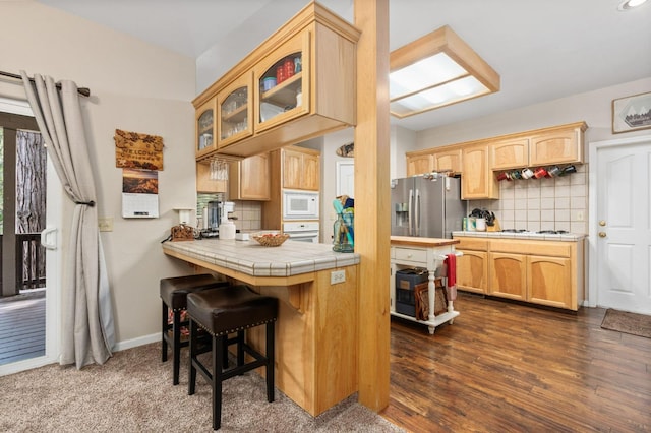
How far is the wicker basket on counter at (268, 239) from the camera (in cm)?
224.8
